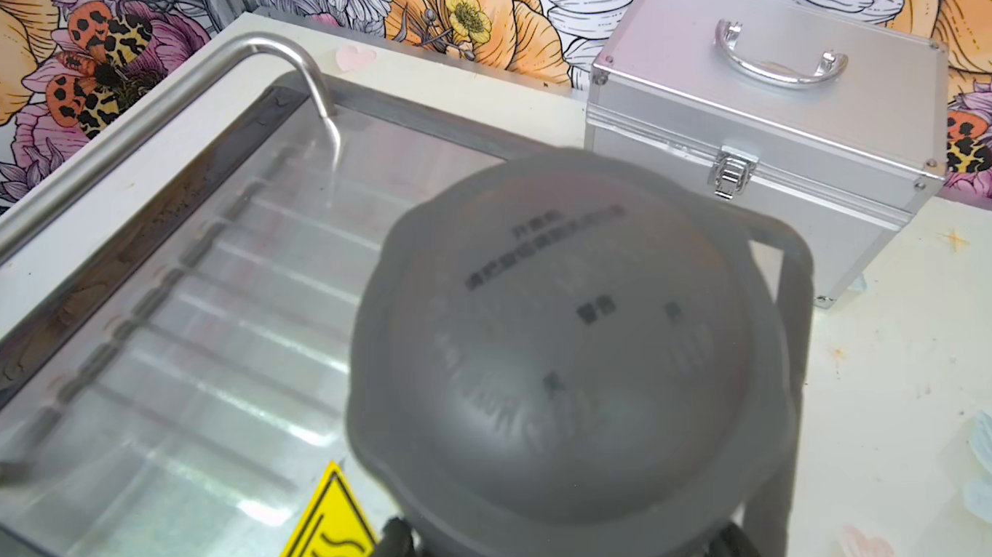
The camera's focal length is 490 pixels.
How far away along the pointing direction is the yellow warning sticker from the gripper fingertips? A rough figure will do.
7 mm
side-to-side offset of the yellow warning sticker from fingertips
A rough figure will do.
left by 51 mm
